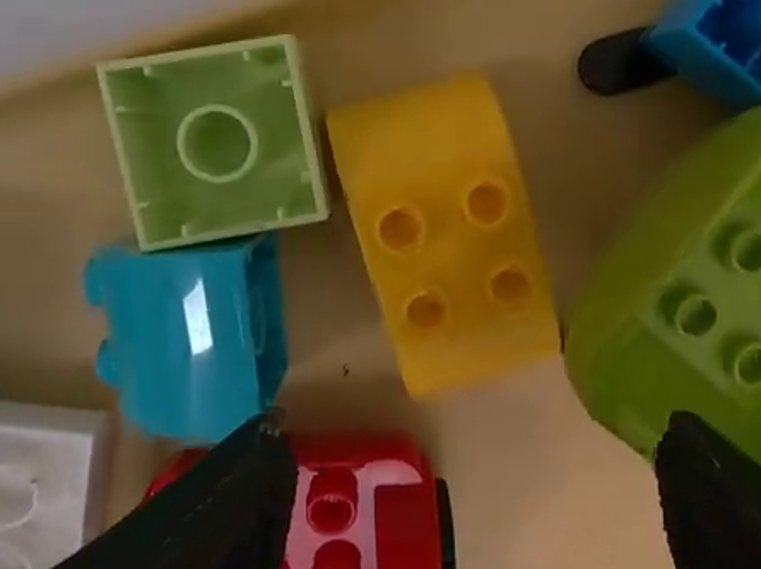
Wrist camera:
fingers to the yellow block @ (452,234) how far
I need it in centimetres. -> 4.2
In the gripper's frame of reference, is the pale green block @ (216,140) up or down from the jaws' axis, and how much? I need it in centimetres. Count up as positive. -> 3.1
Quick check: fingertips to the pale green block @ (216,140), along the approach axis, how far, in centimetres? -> 4.2
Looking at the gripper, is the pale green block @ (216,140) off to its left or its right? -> left
